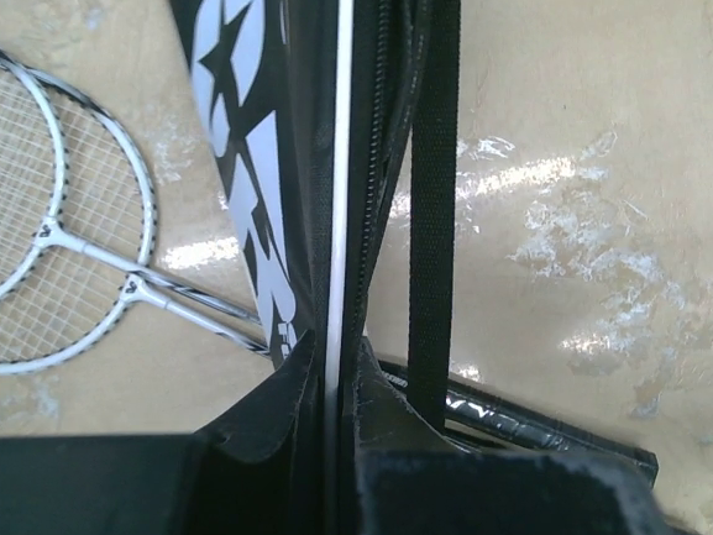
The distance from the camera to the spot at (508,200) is 33 centimetres.
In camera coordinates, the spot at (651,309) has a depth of 33 centimetres.
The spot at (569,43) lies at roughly 33 centimetres from the camera.
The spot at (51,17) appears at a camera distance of 32 centimetres.
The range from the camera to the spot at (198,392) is 32 centimetres.
